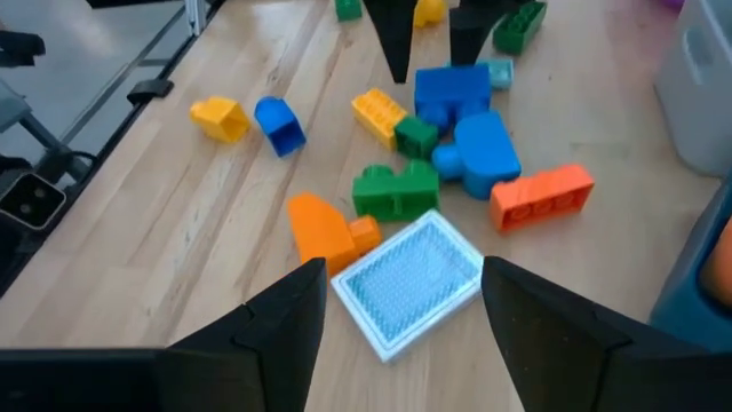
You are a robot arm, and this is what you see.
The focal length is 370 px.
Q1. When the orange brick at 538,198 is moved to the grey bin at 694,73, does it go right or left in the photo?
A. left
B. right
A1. B

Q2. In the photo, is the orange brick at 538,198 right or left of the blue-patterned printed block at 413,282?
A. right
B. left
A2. A

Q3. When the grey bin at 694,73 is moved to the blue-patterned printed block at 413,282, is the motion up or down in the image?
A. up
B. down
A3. B

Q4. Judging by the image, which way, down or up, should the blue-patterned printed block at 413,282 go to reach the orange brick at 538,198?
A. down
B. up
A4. B

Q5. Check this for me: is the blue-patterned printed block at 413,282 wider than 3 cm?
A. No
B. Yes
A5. B

